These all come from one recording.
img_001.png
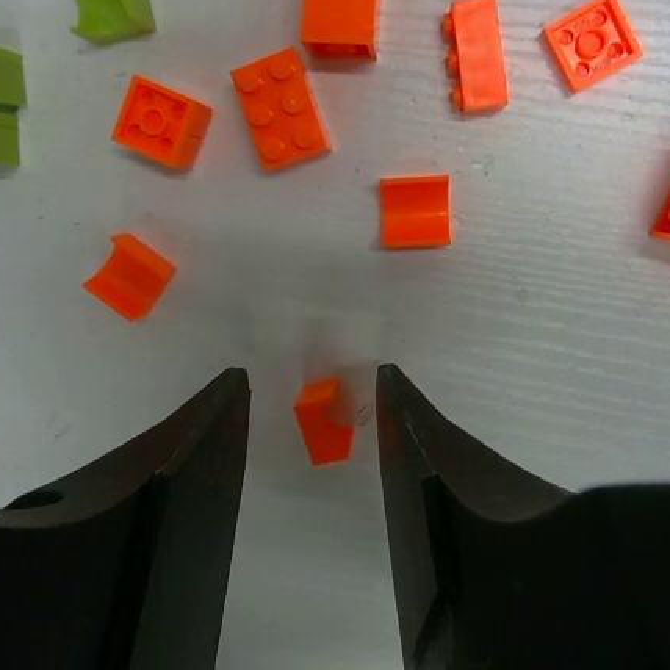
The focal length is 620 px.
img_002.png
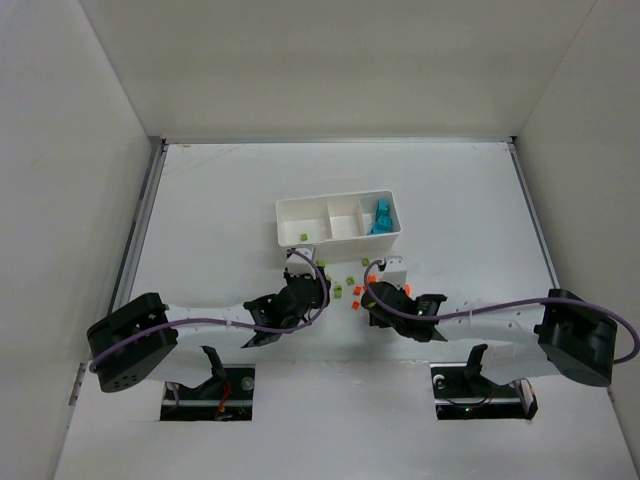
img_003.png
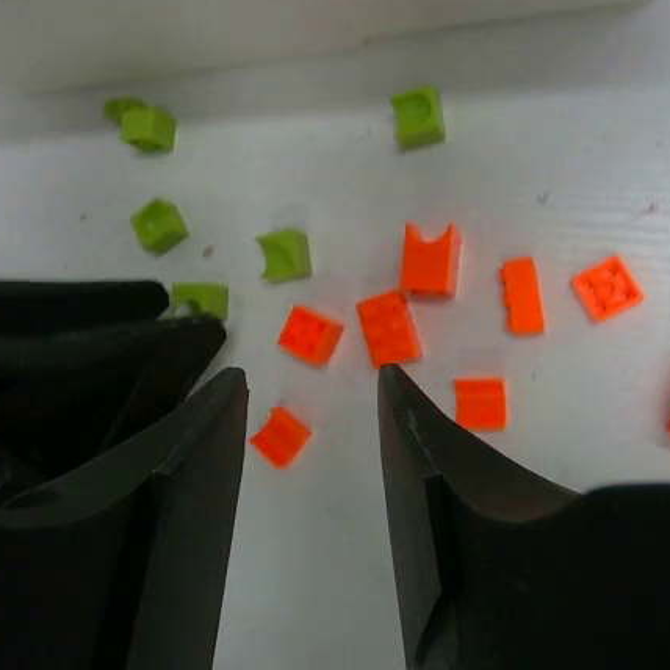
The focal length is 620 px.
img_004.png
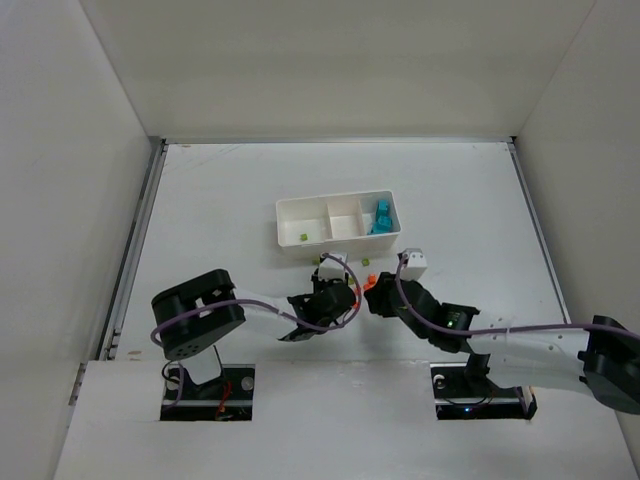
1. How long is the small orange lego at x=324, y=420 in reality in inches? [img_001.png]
0.8 inches
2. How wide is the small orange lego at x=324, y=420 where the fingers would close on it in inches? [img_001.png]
0.5 inches
